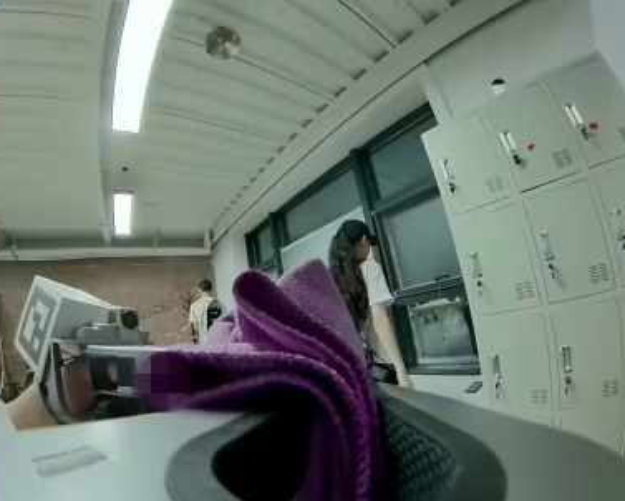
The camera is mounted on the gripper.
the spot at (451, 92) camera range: 142.5 centimetres.
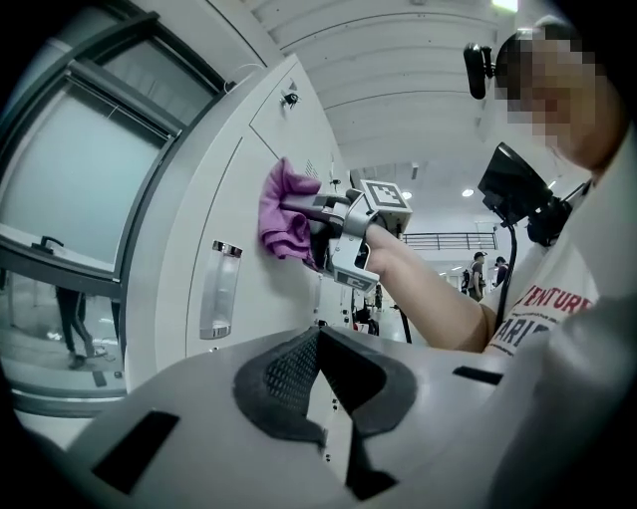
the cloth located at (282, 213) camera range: 21.2 centimetres.
